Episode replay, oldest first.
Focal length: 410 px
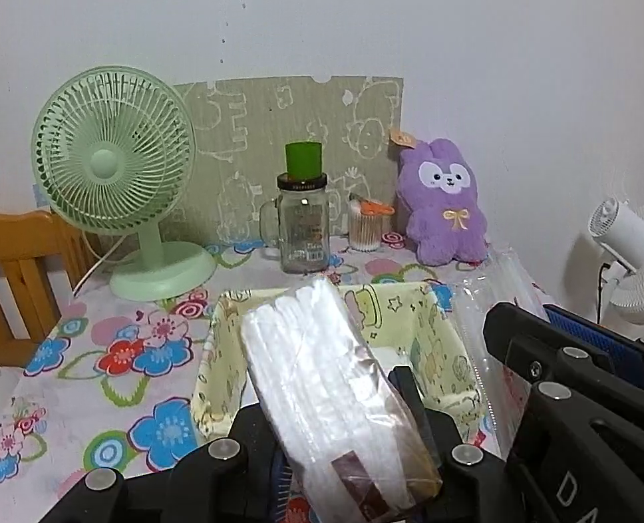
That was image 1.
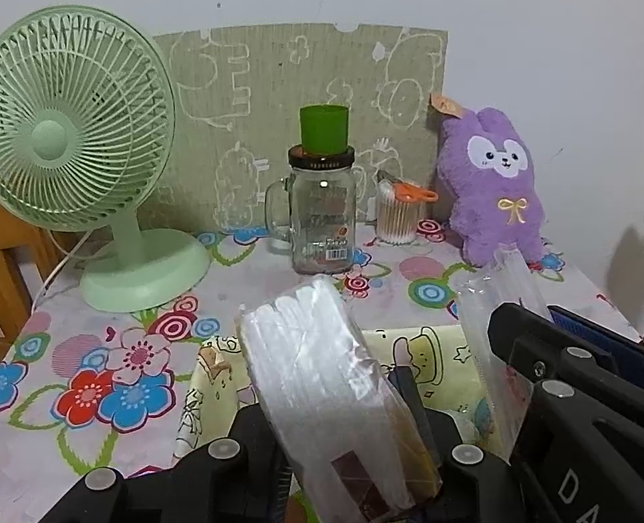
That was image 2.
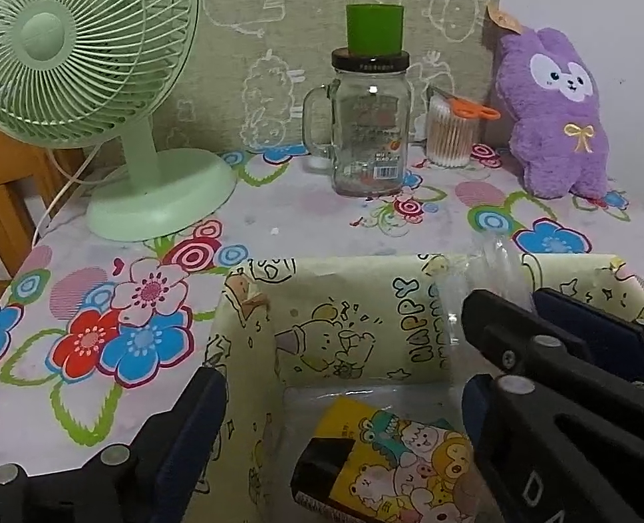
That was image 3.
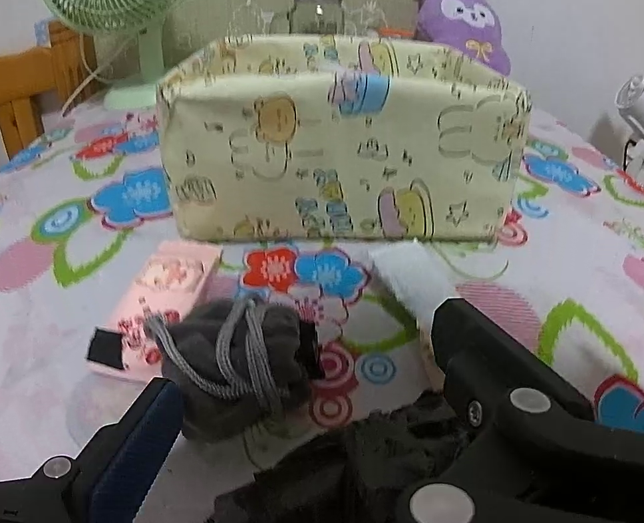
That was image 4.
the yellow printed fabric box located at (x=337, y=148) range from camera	0.197 m
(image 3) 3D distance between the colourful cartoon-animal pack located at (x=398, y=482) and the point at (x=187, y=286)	0.231 m
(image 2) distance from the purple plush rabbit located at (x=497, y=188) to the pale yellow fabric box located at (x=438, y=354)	0.305 m
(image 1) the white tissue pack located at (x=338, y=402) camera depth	0.076 m
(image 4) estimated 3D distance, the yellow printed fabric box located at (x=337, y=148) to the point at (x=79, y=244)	0.179 m
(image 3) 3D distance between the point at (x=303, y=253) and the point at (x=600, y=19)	0.520 m
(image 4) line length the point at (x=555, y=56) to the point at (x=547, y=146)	0.418 m
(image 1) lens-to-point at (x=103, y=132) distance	0.403 m
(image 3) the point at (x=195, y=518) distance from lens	0.095 m
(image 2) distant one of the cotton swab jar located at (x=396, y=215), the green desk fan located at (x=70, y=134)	the cotton swab jar
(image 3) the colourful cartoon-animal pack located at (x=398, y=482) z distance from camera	0.136 m
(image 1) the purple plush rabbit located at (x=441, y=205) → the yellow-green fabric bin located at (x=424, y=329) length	0.308 m
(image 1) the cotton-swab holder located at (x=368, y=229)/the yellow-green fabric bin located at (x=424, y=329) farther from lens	the cotton-swab holder
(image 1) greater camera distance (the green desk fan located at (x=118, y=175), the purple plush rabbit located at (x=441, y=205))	the purple plush rabbit
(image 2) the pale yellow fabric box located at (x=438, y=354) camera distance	0.243 m
